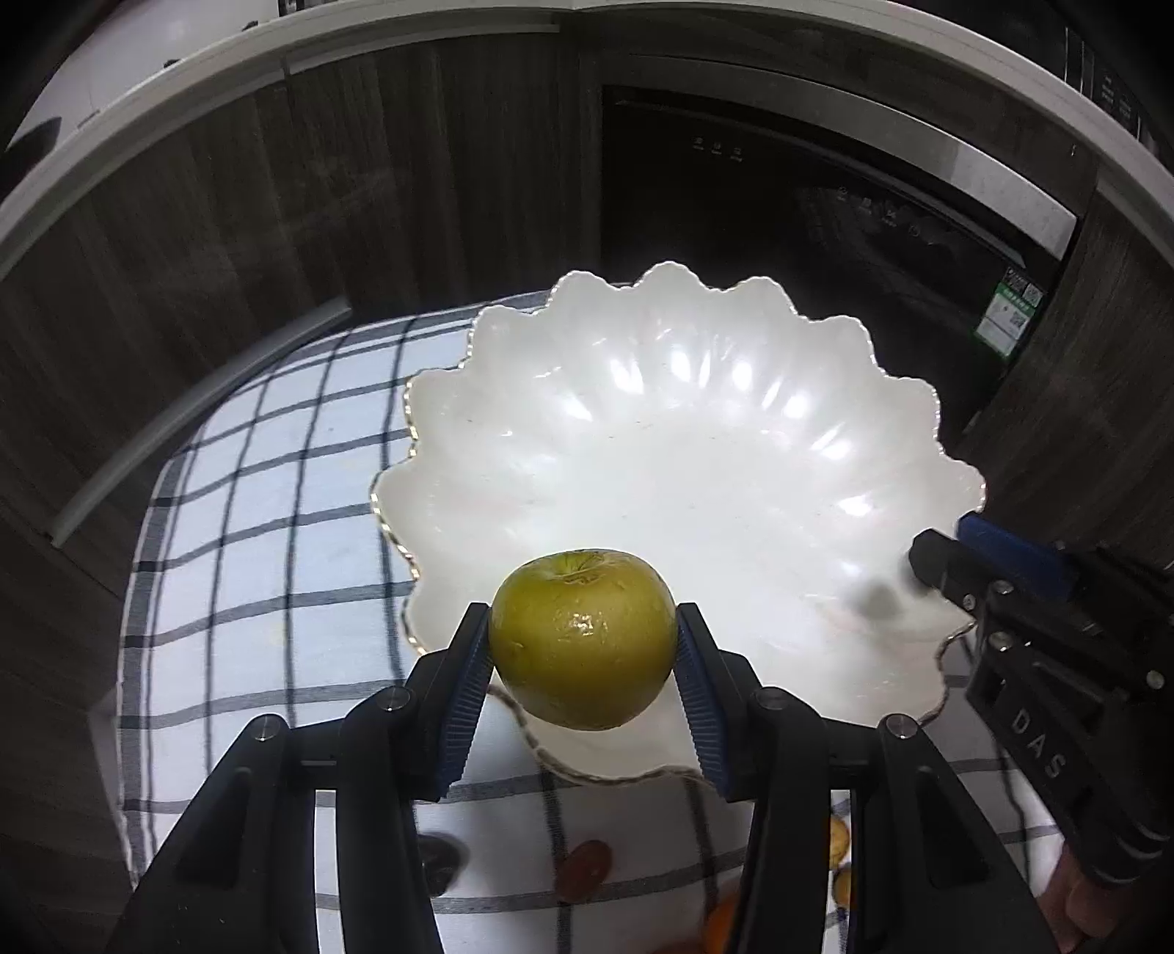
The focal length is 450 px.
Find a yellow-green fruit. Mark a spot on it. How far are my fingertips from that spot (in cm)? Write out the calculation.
Where the fingertips would meet: at (578, 617), depth ≈ 13.1 cm
Yellow-green fruit: at (580, 624), depth ≈ 9.3 cm
Forward = object depth - fingertip depth = 9.3 - 13.1 = -3.8 cm
Right of the fingertips ≈ 0.0 cm
Down from the fingertips ≈ -0.8 cm
Distance = sqrt(forward^2 + right^2 + down^2) = sqrt((-3.8)^2 + 0.0^2 + (-0.8)^2) = 3.9 cm
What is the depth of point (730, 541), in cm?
22.3
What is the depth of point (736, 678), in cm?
7.9
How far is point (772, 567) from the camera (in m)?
0.21
